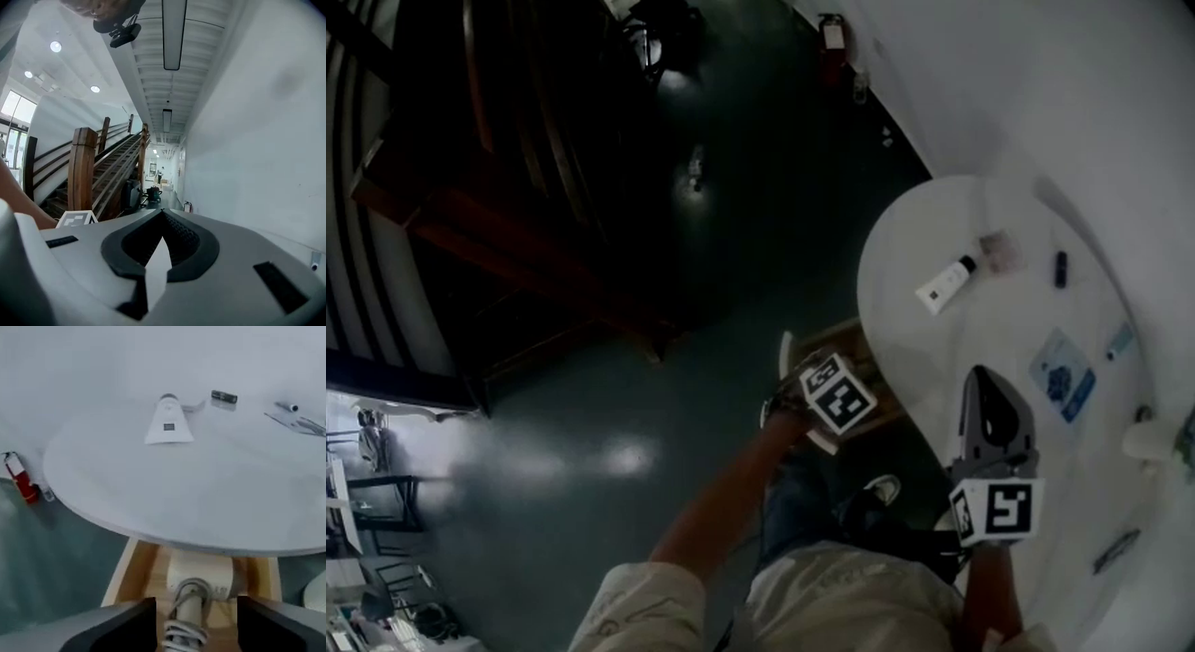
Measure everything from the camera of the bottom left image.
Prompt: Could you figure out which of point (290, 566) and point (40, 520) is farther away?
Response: Point (40, 520)

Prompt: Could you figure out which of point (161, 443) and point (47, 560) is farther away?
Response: Point (47, 560)

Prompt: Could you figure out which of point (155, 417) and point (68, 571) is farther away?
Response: Point (68, 571)

